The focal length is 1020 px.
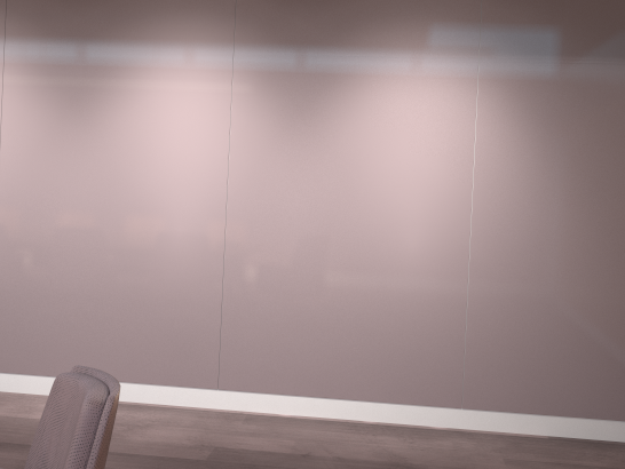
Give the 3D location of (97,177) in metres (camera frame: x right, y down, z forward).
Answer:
(-1.42, -0.37, 6.62)

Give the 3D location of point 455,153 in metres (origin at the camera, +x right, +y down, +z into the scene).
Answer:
(0.89, -0.51, 6.40)

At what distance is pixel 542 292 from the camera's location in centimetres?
640

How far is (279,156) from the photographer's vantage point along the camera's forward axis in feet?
21.3

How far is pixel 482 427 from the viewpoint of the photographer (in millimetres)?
6493

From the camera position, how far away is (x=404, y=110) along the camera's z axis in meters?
6.41

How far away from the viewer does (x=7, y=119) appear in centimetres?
665

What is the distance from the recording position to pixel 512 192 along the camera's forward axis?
6.38 m

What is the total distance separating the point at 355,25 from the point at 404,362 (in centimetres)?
215

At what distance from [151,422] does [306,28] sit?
8.69ft

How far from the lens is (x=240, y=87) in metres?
6.50

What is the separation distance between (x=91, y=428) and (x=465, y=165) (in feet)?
13.5

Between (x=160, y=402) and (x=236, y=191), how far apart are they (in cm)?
147

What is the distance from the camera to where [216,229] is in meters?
6.57

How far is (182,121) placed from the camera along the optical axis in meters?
6.55

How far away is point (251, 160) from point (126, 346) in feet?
4.83

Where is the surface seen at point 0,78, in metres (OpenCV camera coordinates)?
(-2.08, -1.04, 6.64)

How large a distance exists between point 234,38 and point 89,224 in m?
1.55
